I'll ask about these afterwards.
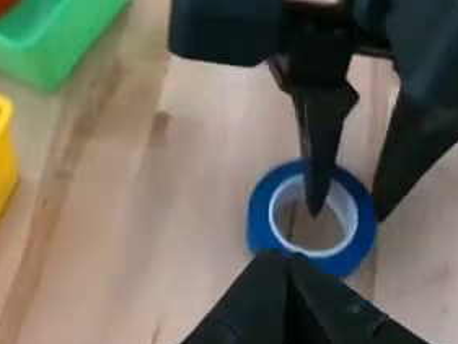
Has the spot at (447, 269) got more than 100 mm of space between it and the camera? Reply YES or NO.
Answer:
YES
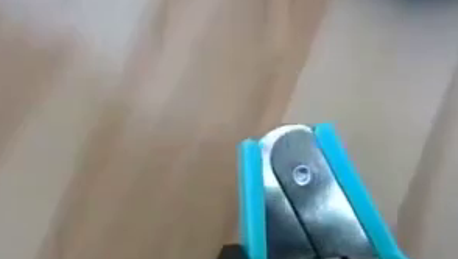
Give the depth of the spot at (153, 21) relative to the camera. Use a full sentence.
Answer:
The depth at the spot at (153, 21) is 150 mm.
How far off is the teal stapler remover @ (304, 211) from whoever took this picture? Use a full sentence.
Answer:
The depth at the teal stapler remover @ (304, 211) is 108 mm.
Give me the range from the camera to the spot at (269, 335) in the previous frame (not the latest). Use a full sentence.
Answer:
The depth at the spot at (269, 335) in the previous frame (not the latest) is 70 mm.
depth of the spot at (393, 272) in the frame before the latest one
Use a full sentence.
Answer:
The distance between the lens and the spot at (393, 272) in the frame before the latest one is 262 mm.
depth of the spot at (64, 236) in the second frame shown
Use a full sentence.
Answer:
The image puts the spot at (64, 236) in the second frame shown at a depth of 141 mm.
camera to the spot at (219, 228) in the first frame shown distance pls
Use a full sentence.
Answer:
Looking through the camera, the spot at (219, 228) in the first frame shown is about 274 mm away.
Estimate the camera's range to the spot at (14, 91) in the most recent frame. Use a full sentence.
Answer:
The image puts the spot at (14, 91) in the most recent frame at a depth of 142 mm.
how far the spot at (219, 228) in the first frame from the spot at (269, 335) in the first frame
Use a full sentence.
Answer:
A straight line from the spot at (219, 228) in the first frame to the spot at (269, 335) in the first frame would be 205 mm long.
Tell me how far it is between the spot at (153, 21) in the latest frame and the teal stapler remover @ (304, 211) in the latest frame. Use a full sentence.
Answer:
The distance separating the spot at (153, 21) in the latest frame and the teal stapler remover @ (304, 211) in the latest frame is roughly 75 mm.
